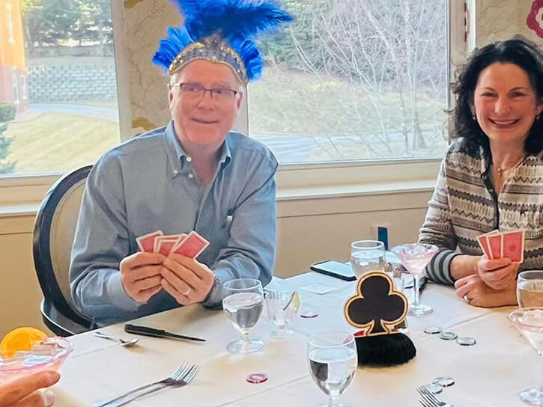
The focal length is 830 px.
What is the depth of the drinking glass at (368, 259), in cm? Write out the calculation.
Edge pixels: (359, 240), (359, 278)
True span ≈ 8.8 cm
Span in the image = 278 - 240 = 38 px
Distance from the camera = focal length * true span / span in the image = 830 * 8.8 / 38 = 192.2 cm
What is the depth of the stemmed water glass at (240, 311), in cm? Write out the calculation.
Edge pixels: (242, 278), (242, 353)
True span ≈ 15.5 cm
Span in the image = 353 - 278 = 75 px
Distance from the camera = focal length * true span / span in the image = 830 * 15.5 / 75 = 171.5 cm
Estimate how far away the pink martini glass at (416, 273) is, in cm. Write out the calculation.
Edge pixels: (409, 243), (430, 314)
True span ≈ 18.0 cm
Span in the image = sqrt((430 - 409)^2 + (314 - 243)^2) = 74 px
Distance from the camera = focal length * true span / span in the image = 830 * 18.0 / 74 = 201.9 cm
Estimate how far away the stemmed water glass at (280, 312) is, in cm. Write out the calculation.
Edge pixels: (281, 289), (281, 336)
True span ≈ 10.3 cm
Span in the image = 336 - 289 = 47 px
Distance from the camera = focal length * true span / span in the image = 830 * 10.3 / 47 = 181.9 cm
